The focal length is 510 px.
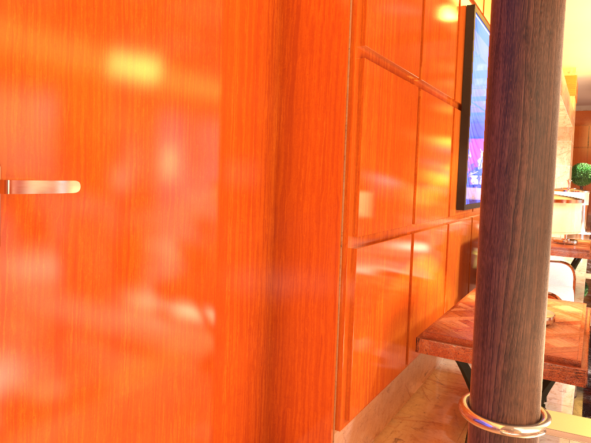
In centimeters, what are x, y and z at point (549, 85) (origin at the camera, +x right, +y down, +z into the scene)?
(11, -5, 21)

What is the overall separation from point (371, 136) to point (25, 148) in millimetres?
1399

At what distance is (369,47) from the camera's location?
2161mm

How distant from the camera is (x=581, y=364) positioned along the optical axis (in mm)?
2184

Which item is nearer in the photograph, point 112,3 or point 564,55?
point 112,3

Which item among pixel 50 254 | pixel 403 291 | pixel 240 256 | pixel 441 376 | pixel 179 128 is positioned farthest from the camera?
pixel 441 376

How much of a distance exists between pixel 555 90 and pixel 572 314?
316 cm

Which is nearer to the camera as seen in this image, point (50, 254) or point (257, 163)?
point (50, 254)

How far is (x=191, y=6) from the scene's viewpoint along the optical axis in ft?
5.75

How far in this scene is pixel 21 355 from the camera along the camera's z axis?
129 centimetres

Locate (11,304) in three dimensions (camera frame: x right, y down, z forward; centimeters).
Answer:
(-70, 25, 126)

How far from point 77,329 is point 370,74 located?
150 centimetres

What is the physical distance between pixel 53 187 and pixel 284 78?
1246mm

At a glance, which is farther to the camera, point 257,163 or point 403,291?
point 403,291

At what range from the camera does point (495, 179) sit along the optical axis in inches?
8.7

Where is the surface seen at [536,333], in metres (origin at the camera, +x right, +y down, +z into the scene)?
(0.10, 0.06, 0.22)

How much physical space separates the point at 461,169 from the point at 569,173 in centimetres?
1069

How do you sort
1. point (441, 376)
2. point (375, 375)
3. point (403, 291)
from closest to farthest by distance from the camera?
1. point (375, 375)
2. point (403, 291)
3. point (441, 376)

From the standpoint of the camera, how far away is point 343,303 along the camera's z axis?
2.15m

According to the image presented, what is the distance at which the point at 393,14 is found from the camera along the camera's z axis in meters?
2.39

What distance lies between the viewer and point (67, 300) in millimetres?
1397

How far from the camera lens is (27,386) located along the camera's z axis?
131cm

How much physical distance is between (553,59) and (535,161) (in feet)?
0.14
